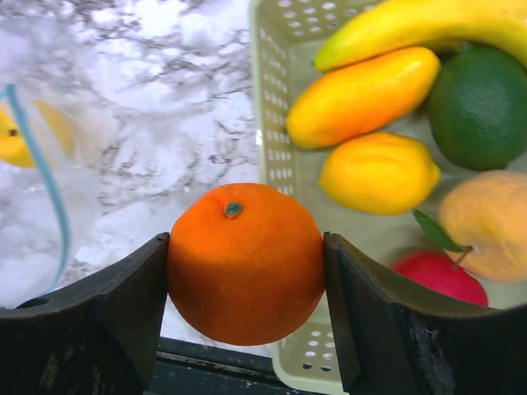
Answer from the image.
Input: How should the peach-coloured fruit at (x=490, y=222) be displaced, using the camera's left/right, up/down and forward/back directions, so that it sits where the lemon at (x=379, y=173) is? Report lengths in centimetres. Use signs: + is right and up and forward. Answer in JSON.
Output: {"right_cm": -5.9, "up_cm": 3.3, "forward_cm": 3.1}
Input: width of the orange ball more than 11 cm? Answer in JSON.
Output: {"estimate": false}
Input: Quick check: is the lemon less than 11 cm wide? Answer in JSON.
Output: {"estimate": true}
